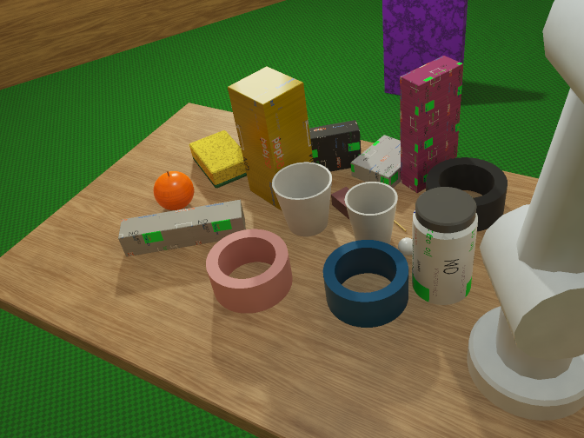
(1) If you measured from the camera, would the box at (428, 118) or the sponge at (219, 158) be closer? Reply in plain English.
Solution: Measured from the camera, the closer of the box at (428, 118) and the sponge at (219, 158) is the box.
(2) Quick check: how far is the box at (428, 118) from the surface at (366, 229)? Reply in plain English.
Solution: The distance separating the box at (428, 118) and the surface at (366, 229) is roughly 18.3cm.
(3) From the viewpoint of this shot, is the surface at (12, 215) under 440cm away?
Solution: yep
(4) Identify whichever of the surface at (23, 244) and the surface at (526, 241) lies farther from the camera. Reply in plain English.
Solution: Looking at the surface at (23, 244) and the surface at (526, 241), the one further back is the surface at (23, 244).
